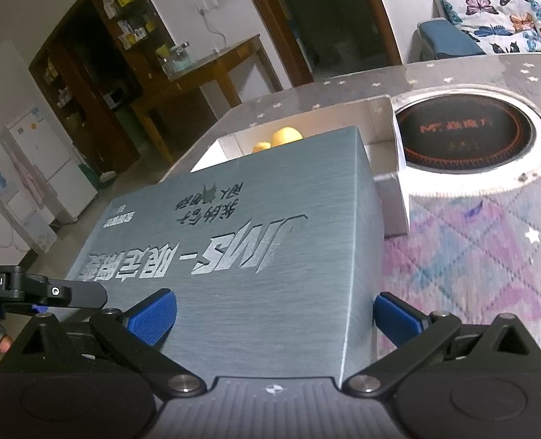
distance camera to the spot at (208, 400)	0.05 m
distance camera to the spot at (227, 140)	0.47 m
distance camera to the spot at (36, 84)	3.00 m
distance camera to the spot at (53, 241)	3.10 m
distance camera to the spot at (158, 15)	2.08 m
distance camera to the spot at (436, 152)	0.34 m
